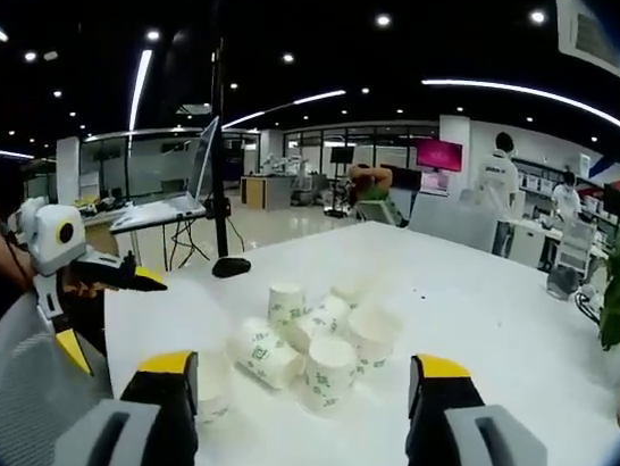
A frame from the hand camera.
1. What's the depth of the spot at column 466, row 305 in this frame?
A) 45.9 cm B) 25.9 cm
A
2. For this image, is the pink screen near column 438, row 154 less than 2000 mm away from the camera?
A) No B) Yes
A
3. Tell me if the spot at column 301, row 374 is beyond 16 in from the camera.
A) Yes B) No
B
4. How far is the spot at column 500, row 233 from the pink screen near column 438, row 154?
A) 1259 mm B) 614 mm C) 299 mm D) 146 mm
A
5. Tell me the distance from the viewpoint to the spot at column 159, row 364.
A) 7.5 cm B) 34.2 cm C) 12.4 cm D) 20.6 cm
A
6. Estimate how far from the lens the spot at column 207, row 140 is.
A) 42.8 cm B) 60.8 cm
B
